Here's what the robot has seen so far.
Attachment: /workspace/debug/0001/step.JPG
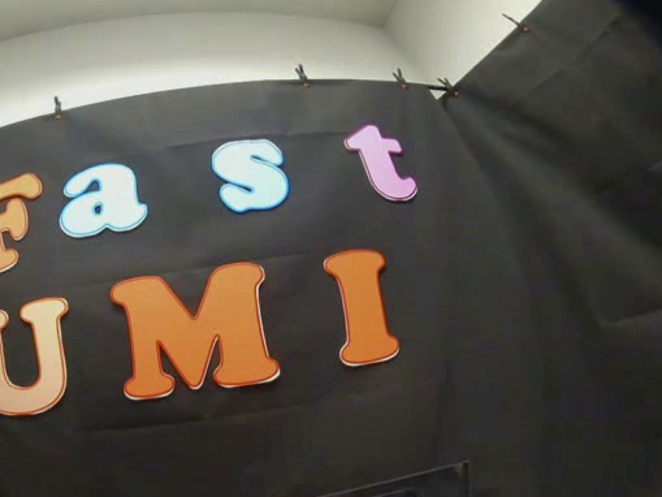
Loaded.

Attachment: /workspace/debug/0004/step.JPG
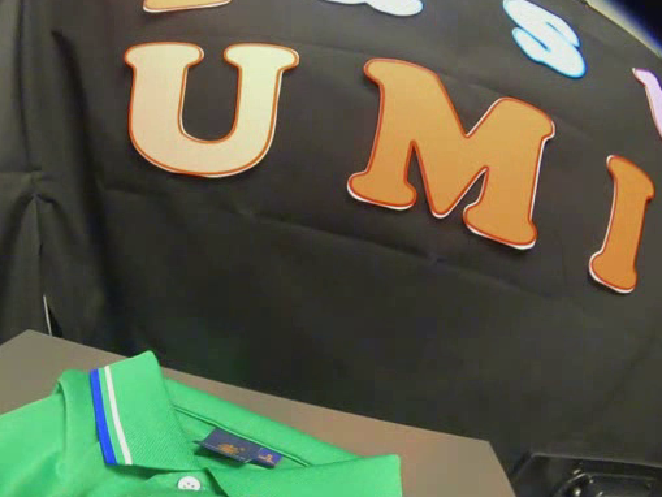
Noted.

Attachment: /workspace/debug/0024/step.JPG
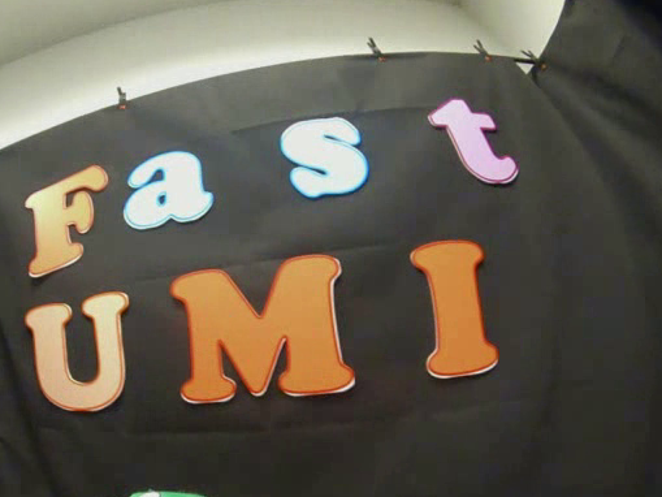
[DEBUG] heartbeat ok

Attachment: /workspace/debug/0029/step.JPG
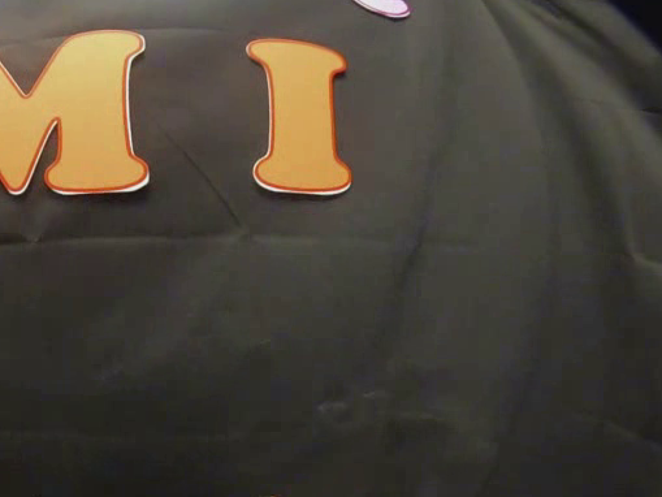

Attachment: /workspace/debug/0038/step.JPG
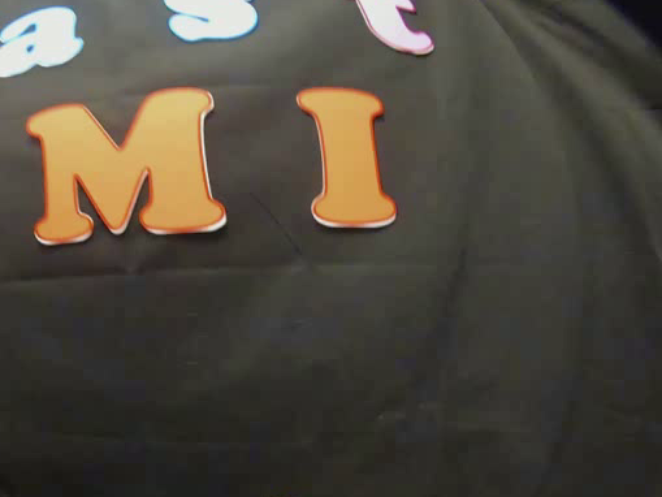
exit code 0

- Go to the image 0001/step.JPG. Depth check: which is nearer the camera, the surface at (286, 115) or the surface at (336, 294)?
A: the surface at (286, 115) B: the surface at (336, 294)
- B
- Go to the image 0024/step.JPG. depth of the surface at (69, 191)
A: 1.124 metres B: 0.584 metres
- A
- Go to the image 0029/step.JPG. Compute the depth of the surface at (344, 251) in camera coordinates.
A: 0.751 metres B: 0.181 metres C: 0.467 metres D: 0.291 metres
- A
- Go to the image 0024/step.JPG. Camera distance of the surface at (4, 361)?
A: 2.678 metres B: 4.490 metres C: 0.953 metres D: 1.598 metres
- C
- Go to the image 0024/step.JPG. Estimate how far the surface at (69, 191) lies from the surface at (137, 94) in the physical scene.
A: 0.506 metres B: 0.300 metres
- A
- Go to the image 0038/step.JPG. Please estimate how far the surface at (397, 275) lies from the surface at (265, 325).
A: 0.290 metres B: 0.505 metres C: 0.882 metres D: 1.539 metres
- A
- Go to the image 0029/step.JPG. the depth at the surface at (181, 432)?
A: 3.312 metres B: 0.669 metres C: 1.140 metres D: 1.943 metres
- B
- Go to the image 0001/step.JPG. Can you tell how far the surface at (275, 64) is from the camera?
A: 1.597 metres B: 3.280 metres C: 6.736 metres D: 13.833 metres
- A
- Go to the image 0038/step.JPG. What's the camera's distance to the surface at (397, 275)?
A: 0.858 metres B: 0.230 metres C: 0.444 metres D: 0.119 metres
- A
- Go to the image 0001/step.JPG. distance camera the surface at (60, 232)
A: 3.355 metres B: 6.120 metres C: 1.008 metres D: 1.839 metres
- C
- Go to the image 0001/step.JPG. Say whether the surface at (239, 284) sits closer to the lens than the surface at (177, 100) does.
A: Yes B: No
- A
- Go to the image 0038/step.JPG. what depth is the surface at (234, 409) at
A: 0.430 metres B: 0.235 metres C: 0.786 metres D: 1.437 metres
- C
